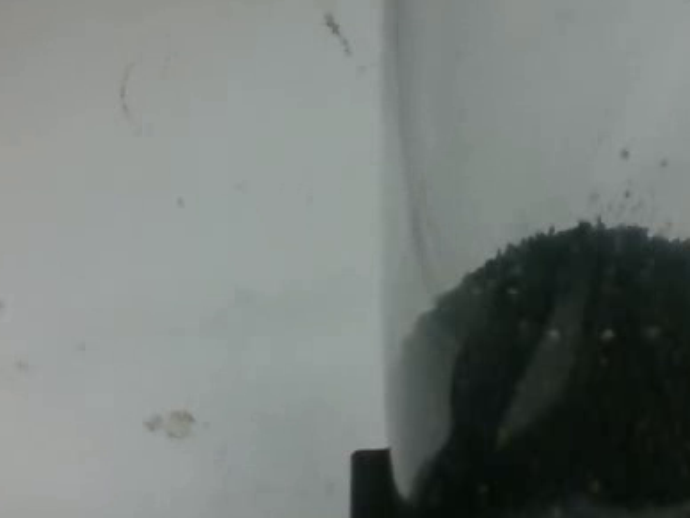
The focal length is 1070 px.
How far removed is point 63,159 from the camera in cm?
54.9

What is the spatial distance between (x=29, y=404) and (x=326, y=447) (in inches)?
5.20

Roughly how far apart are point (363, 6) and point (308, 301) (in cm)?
20.4

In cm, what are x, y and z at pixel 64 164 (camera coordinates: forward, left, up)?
(54.6, 14.0, 4.7)

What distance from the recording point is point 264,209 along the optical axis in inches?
19.52

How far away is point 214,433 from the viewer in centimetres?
41.9

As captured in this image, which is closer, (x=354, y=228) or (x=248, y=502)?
(x=248, y=502)

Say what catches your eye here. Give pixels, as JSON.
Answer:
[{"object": "clear jar", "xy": [655, 200]}]

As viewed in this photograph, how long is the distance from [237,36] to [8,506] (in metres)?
0.285

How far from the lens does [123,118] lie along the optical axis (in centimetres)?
56.1

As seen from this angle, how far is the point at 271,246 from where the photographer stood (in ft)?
1.574

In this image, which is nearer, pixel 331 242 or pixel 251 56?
pixel 331 242

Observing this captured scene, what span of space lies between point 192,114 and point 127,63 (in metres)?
0.066

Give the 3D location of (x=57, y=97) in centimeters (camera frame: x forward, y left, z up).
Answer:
(58.4, 15.3, 8.6)

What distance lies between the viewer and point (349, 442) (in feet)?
1.324

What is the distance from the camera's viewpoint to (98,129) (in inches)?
22.04

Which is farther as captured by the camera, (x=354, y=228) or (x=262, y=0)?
(x=262, y=0)

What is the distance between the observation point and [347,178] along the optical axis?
0.498 m
